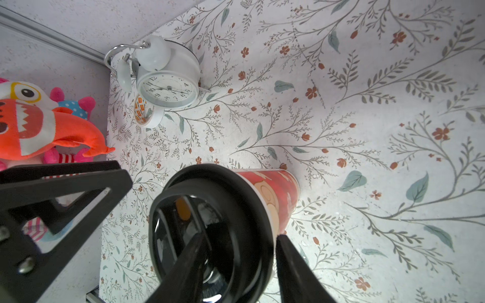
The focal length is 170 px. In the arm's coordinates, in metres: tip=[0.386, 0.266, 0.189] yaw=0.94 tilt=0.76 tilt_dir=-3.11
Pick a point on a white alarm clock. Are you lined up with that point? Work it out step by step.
White alarm clock: at (168, 86)
Where the gripper would land, going straight down: (241, 244)
Offset right in the picture ~ -0.213 m
Offset up in the picture ~ 0.176 m
Picture right, in the arm's axes = (cos(yaw), sin(yaw)) = (cos(0.94), sin(0.94)) = (0.590, 0.808)
Picture up, in the arm's axes = (-sin(yaw), cos(yaw)) = (-0.808, 0.590)
Move = offset right * picture right + offset up * picture up = -0.213 * (0.590, 0.808) + 0.176 * (-0.808, 0.590) = (-0.268, -0.068) m
Target = tip + move = (0.386, 0.266) + (-0.268, -0.068) = (0.118, 0.198) m
Distance to move = sqrt((-0.268)**2 + (-0.068)**2) = 0.276 m
Lined up (within 0.02 m)? 0.276 >= 0.02, so no
